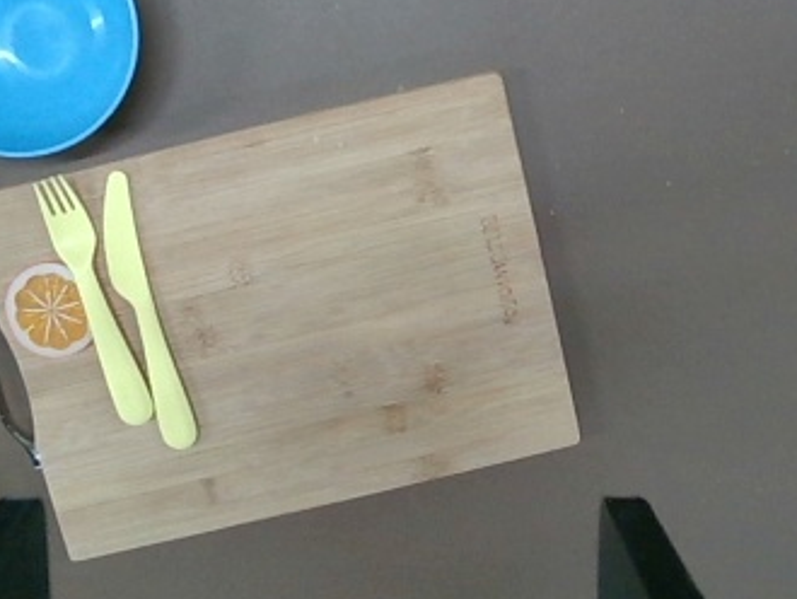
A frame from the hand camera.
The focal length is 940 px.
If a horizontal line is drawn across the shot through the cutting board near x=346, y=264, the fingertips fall below it.
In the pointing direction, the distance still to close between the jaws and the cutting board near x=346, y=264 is 399 mm.
